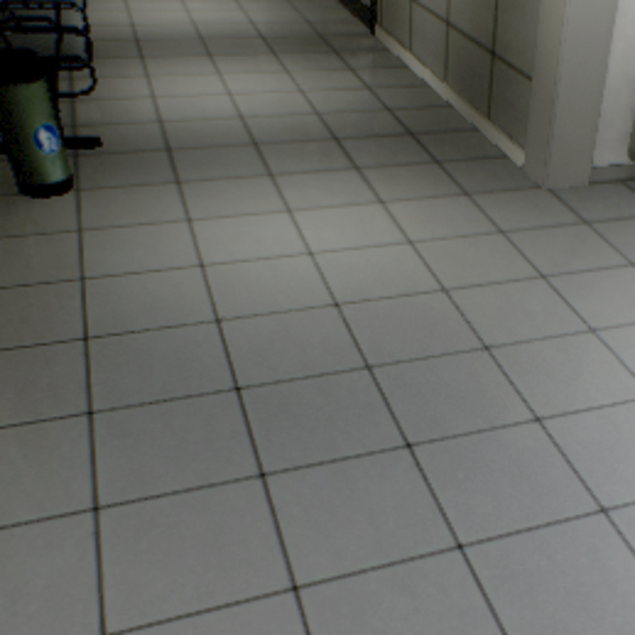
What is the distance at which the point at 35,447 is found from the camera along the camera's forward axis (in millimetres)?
2808

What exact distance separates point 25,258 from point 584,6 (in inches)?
117

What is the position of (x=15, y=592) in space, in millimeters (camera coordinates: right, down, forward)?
(-804, 766, 2268)

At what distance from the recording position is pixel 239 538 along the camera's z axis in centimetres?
237

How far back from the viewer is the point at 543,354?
3.14 m

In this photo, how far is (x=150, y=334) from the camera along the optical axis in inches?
133

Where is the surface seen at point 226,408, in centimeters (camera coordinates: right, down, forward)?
(-30, 34, 294)

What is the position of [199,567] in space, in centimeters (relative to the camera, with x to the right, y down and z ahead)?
(-33, 73, 229)

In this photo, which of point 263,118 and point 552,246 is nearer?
point 552,246

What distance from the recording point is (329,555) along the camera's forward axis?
228cm

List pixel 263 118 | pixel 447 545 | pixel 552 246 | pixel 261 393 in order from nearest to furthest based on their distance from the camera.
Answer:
1. pixel 447 545
2. pixel 261 393
3. pixel 552 246
4. pixel 263 118

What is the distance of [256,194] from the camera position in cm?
457

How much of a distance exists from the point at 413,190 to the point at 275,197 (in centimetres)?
76

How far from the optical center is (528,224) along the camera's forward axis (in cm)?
420

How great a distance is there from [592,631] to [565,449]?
781 mm

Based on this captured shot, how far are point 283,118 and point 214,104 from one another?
534mm

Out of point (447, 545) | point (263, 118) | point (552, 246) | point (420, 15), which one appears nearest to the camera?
point (447, 545)

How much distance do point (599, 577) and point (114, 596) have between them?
1.37 m

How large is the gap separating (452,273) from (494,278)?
20 cm

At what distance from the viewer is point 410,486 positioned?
251cm

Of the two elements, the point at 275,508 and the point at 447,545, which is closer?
the point at 447,545

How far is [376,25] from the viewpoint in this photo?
24.5 ft

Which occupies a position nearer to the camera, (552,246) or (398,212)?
(552,246)
